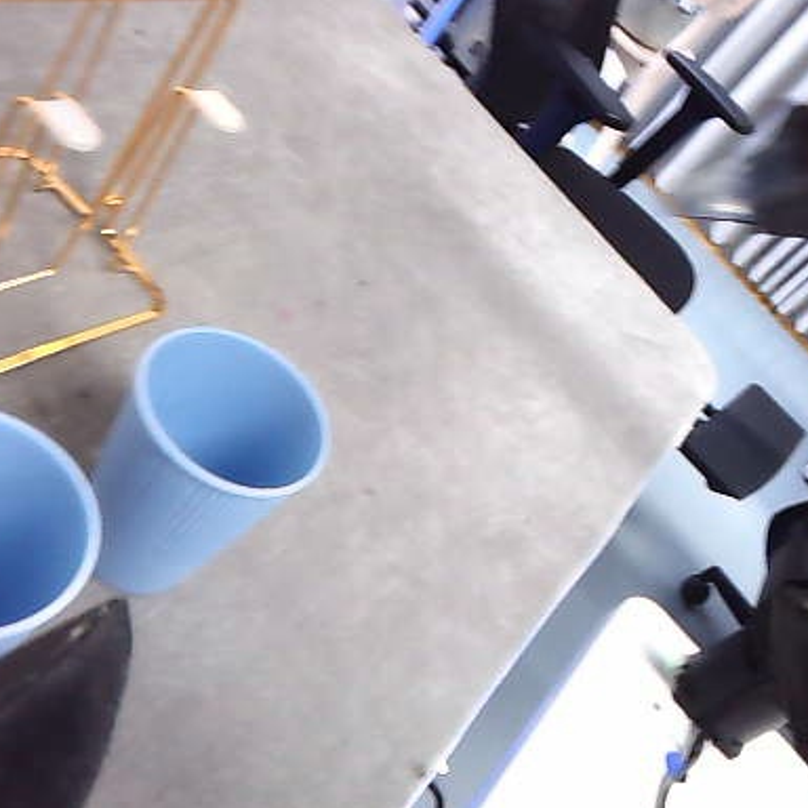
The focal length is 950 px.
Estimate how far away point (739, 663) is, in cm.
57.9
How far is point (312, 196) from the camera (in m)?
0.703
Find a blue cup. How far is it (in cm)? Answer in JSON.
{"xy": [219, 432], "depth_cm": 43.1}
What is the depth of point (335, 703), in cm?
45.7
